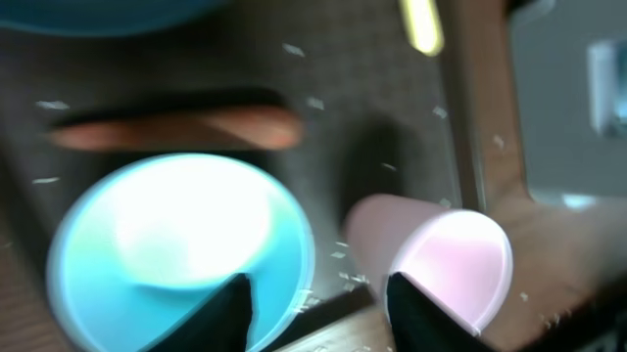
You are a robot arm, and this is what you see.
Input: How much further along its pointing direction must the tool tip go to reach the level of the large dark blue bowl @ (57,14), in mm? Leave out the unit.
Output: 89
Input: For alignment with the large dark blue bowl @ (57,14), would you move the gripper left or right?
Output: left
